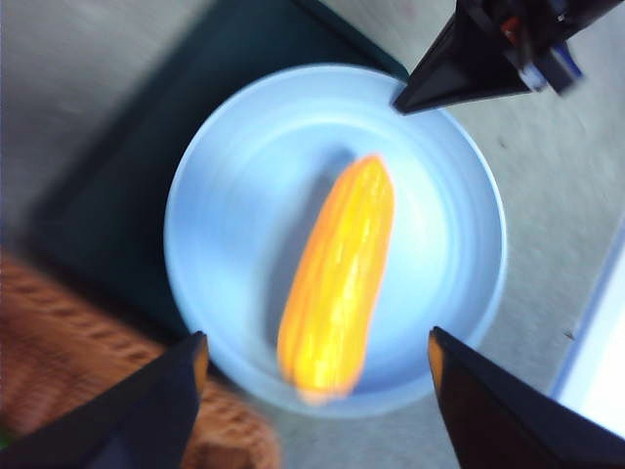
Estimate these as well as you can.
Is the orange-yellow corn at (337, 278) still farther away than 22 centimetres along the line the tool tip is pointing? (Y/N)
N
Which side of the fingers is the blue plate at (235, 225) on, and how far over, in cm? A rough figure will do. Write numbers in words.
six centimetres left
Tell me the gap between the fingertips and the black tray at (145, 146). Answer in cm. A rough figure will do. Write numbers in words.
twenty-four centimetres
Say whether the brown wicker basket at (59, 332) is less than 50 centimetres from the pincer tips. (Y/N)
Y
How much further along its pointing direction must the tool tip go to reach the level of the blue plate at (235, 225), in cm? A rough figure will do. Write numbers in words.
seventeen centimetres
